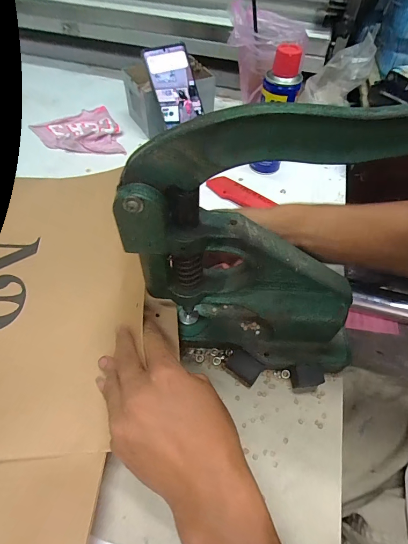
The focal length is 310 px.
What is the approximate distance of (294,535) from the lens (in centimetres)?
24.9

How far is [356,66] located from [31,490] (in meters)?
0.698

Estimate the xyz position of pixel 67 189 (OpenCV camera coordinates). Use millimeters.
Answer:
(-175, -106, 400)

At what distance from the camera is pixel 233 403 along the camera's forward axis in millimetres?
305

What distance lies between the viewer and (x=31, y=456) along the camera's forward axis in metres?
0.248

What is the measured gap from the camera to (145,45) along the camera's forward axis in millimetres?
645

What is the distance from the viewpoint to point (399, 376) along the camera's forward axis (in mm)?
1022

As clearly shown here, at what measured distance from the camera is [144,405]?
204mm

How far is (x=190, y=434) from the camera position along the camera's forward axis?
0.662 feet

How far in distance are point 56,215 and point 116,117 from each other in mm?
322

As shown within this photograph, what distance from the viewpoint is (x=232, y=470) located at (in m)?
0.199

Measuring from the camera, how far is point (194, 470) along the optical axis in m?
0.195

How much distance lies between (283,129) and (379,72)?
583mm

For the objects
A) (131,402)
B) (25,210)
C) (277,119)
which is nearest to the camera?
(277,119)

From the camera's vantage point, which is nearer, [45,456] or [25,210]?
[45,456]

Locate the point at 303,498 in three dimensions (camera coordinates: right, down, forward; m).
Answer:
(0.084, 0.191, 0.263)

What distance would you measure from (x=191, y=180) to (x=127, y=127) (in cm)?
47.9

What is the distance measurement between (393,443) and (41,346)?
15.96 inches

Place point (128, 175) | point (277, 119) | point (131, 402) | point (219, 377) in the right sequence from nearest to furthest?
1. point (277, 119)
2. point (128, 175)
3. point (131, 402)
4. point (219, 377)

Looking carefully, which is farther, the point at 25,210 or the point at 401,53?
the point at 401,53

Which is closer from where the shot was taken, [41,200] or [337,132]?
[337,132]

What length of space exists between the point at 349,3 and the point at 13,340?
77.2 cm

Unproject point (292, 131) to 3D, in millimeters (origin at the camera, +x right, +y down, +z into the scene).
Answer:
(45, -71, 157)
